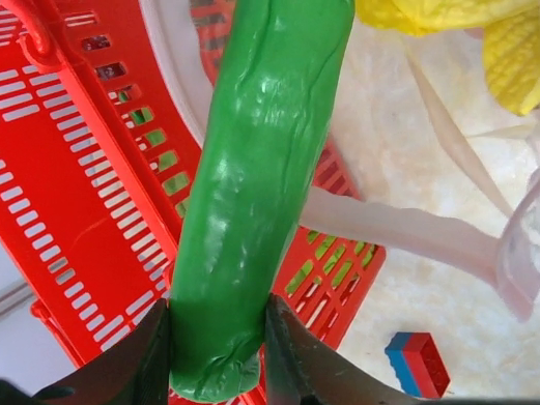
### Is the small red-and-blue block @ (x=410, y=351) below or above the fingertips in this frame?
Below.

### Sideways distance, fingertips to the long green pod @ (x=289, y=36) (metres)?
0.017 m right.

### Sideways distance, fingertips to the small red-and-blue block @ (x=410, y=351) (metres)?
0.193 m right.

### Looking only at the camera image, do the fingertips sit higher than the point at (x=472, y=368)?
Yes.

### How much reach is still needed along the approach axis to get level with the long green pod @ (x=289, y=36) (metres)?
Around 0.035 m.

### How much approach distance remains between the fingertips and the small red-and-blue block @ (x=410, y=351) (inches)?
Around 5.3 in.

